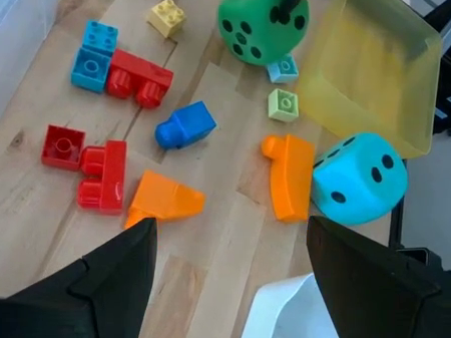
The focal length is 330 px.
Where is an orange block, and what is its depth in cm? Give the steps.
Location: (162, 199)
Edges: (133, 197), (186, 218)
Span in pixels = √((186 − 133)² + (218 − 197)²) = 57 px
Physical span ≈ 5.1 cm
Depth = focal length × physical span ÷ span in pixels = 330 × 5.1 ÷ 57 = 29.5 cm
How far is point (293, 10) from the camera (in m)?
0.371
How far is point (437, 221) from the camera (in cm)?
187.0
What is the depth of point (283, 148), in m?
0.374
